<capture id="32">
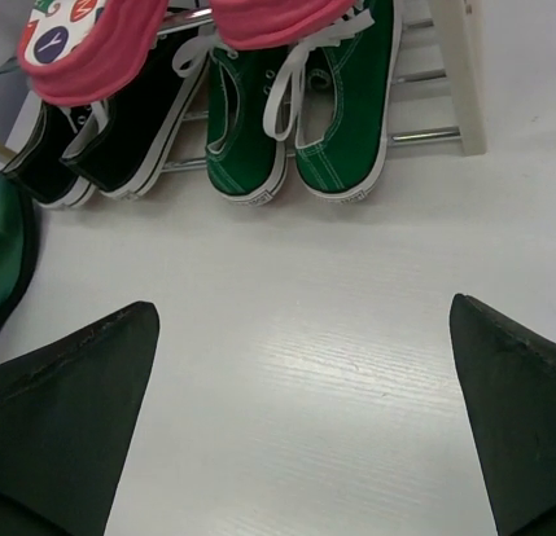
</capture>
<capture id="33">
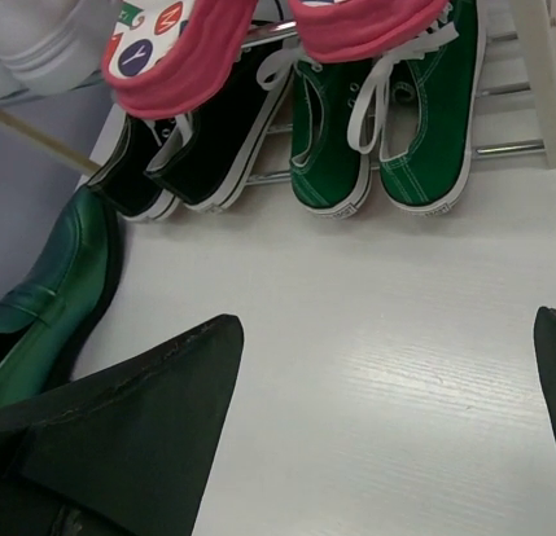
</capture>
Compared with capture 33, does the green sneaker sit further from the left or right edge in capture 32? Right.
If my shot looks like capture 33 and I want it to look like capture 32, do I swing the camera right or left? Right.
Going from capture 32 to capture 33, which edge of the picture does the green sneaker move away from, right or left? Left.
